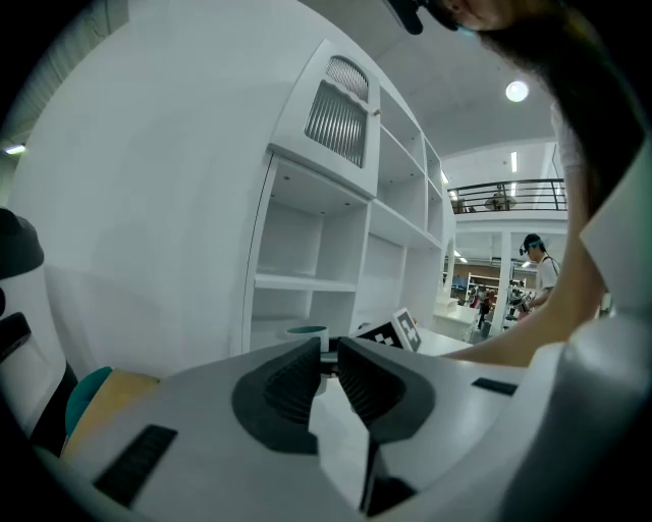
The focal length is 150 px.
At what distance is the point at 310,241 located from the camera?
1.877 ft

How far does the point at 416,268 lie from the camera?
0.927 m

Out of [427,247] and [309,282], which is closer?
[309,282]

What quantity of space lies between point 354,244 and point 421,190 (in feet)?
1.780

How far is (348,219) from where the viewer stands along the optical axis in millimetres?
457

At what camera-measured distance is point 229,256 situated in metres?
0.235

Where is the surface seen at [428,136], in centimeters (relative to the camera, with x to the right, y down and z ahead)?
(325.5, -401.9, 357.6)

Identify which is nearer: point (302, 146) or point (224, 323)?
point (224, 323)

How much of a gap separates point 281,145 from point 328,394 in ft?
1.759

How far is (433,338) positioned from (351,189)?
2.668ft

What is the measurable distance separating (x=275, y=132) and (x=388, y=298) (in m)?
0.958

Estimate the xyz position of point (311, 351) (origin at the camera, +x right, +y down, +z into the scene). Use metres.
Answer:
(-0.010, 0.060, 0.093)

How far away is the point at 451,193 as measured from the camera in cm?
377.7

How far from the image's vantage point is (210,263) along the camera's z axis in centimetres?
22.3

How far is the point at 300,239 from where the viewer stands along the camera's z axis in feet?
1.800

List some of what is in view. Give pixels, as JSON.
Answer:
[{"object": "cup", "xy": [306, 334]}]

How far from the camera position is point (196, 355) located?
22.2cm
